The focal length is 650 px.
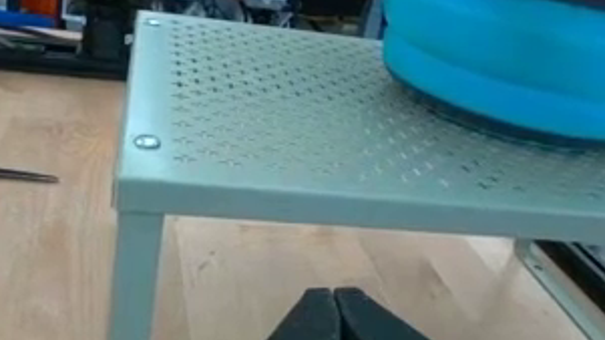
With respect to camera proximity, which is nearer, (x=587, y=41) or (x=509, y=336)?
(x=587, y=41)

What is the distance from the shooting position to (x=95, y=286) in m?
0.391

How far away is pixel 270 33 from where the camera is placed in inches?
15.87

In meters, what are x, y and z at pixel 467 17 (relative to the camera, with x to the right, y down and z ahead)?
(0.066, -0.061, 0.269)

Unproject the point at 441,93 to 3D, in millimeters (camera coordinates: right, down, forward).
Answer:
(62, -34, 302)

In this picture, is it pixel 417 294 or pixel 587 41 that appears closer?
pixel 587 41

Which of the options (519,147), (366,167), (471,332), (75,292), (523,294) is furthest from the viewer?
(523,294)

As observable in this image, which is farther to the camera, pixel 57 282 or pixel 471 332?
pixel 471 332

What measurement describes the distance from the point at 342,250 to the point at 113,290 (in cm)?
28.7

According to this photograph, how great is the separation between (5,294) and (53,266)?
3.9cm

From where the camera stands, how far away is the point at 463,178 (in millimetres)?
252

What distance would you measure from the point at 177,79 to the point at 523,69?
0.486 ft

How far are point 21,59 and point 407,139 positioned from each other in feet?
1.826

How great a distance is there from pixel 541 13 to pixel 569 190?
0.228 ft

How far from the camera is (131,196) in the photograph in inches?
7.98

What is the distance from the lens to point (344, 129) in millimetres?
277

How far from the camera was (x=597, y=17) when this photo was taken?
0.794 feet

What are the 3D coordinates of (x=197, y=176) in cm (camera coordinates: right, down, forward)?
(-3.4, 0.2, 21.1)

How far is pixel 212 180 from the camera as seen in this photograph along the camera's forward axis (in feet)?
0.689

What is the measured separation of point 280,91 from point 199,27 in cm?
10.7

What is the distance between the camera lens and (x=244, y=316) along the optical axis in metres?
0.392

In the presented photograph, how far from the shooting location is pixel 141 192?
0.203 metres

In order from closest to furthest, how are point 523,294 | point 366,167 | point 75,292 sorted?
point 366,167
point 75,292
point 523,294
